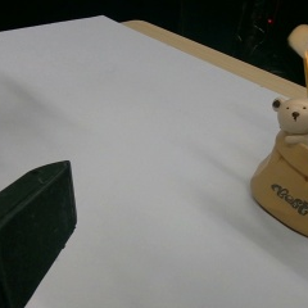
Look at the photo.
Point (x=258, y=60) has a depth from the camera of 193 cm.
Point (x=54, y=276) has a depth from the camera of 19 cm.
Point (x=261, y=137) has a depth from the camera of 31 cm.
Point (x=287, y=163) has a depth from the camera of 19 cm.
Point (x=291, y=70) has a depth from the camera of 182 cm.
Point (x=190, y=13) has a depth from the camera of 151 cm.
